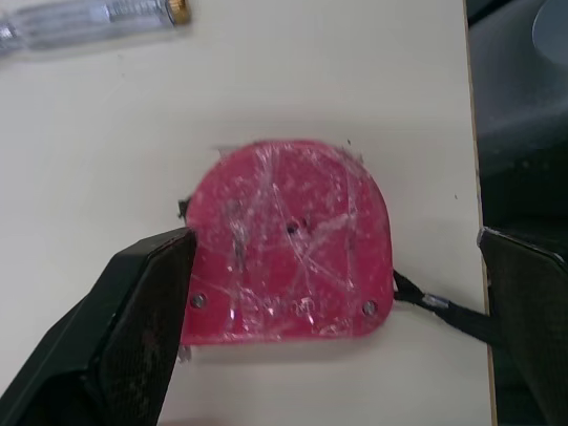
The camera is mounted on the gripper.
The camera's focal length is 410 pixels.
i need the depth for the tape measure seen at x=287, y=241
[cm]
10

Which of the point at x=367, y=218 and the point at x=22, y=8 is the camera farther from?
point at x=22, y=8

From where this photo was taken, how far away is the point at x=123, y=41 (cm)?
14

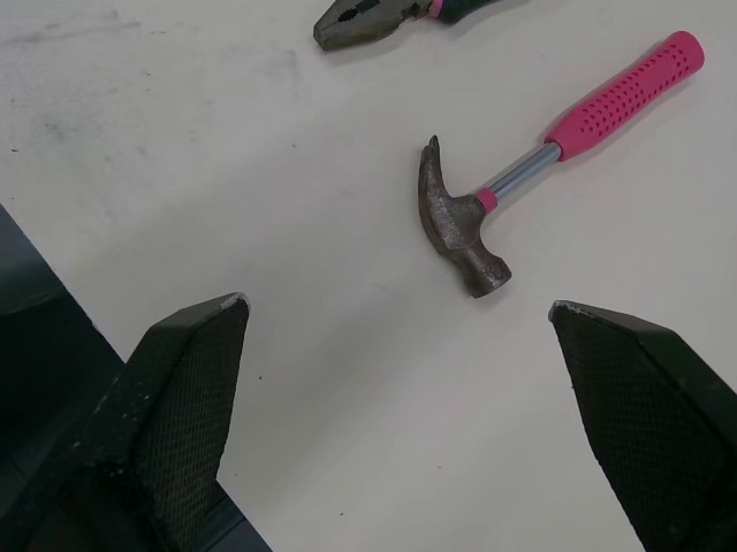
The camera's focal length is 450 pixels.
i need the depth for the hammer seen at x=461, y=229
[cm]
19

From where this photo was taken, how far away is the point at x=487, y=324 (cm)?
21

